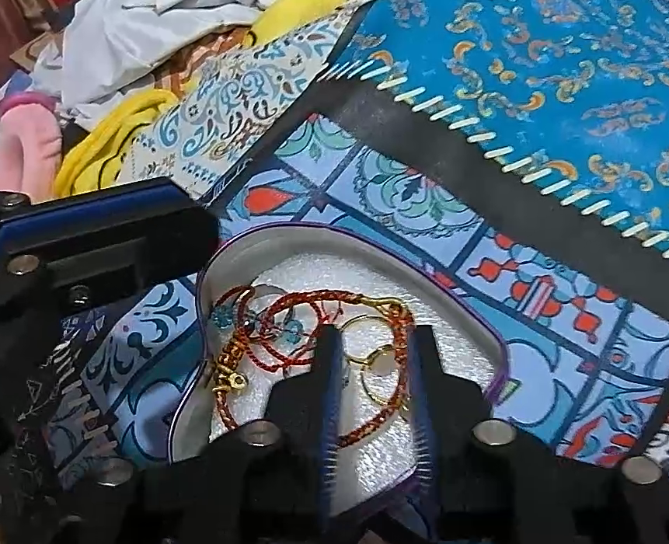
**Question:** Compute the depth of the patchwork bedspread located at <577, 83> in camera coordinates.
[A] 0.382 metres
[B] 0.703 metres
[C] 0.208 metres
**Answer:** C

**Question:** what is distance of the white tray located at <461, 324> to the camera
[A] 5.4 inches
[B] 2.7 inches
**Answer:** A

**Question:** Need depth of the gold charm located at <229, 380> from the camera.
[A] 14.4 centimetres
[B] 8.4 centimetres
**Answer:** A

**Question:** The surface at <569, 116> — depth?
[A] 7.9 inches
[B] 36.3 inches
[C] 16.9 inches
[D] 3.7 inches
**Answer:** A

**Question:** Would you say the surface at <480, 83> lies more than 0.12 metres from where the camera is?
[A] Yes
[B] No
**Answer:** A

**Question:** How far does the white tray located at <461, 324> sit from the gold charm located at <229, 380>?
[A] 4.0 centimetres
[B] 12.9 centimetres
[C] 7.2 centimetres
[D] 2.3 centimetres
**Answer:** C

